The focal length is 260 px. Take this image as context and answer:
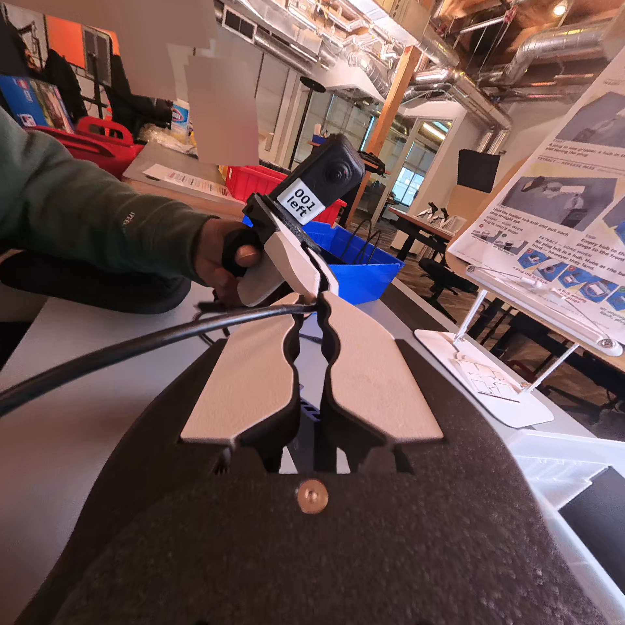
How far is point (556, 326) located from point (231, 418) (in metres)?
0.460

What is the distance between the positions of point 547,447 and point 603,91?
548mm

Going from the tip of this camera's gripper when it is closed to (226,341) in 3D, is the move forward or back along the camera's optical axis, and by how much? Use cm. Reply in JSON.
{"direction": "back", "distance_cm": 5.0}

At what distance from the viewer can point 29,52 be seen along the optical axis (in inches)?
125.33

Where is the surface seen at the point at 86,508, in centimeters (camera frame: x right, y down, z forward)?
(-4.4, 3.8, 5.1)

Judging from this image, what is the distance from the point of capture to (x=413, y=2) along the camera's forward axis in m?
2.950

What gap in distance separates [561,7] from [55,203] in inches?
199.48

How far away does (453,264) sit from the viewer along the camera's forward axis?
47.9 centimetres

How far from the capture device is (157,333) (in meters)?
0.072

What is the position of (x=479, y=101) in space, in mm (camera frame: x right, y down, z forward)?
(2390, -3029, 3756)

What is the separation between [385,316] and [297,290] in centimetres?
44.8

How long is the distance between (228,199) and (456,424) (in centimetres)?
91.9

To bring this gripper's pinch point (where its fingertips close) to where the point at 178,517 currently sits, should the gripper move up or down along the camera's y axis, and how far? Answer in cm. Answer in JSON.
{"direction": "down", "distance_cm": 4.5}

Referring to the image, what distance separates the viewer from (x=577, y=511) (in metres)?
0.259

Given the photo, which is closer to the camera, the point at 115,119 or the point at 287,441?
the point at 287,441

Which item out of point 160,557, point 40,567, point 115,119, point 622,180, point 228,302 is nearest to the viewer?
point 160,557

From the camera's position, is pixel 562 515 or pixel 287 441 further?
pixel 562 515

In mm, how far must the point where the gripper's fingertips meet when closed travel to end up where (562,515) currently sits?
361

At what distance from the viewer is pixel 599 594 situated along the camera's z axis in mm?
222

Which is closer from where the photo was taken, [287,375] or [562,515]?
[287,375]

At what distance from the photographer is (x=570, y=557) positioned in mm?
242

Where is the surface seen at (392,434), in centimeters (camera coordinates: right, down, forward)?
(2.0, 3.0, 6.4)

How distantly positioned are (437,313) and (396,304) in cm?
13.2

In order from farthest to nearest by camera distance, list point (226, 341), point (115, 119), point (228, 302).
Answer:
point (115, 119), point (228, 302), point (226, 341)

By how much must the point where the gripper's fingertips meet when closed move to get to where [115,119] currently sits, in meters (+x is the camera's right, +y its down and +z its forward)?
(-1.870, -1.825, 2.344)

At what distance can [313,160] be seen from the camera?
23.0 centimetres

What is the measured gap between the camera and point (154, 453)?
6.0cm
